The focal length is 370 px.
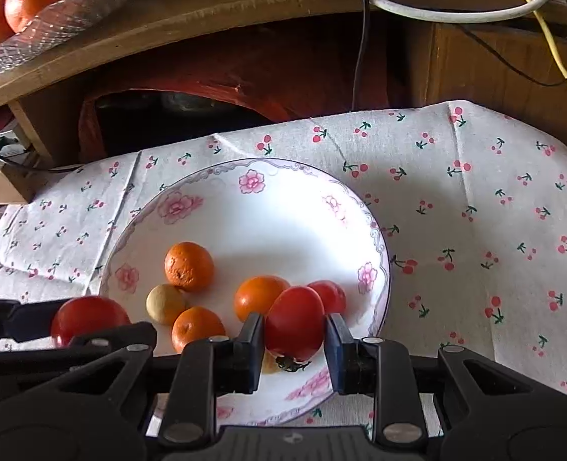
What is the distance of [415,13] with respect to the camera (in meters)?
0.200

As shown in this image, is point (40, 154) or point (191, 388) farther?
point (40, 154)

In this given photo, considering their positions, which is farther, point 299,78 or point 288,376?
point 299,78

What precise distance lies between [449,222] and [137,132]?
0.342 m

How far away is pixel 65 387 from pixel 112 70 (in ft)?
1.357

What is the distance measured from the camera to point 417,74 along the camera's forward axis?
0.337 m

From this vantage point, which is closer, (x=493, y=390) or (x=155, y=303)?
(x=493, y=390)

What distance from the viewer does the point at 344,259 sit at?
9.03 inches

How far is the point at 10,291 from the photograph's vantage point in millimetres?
282

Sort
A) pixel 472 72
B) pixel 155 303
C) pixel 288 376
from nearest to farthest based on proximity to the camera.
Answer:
1. pixel 288 376
2. pixel 155 303
3. pixel 472 72

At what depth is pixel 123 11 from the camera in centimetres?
27.0

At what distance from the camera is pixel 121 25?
0.812 feet

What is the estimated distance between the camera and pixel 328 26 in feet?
1.268

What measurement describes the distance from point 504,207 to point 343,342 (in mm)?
200

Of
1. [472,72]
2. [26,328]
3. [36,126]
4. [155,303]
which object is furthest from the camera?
[36,126]

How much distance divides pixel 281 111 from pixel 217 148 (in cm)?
7.0

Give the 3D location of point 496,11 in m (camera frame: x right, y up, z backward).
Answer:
(0.142, 0.149, -0.189)

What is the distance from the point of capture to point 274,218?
0.262m

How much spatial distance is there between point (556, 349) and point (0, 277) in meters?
0.469

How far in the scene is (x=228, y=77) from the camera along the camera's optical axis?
0.331m

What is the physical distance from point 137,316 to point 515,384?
22.4 centimetres

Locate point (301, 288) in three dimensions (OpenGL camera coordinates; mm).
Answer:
(7, -23, -147)

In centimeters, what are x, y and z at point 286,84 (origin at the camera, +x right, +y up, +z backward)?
(0.2, 14.2, -34.6)
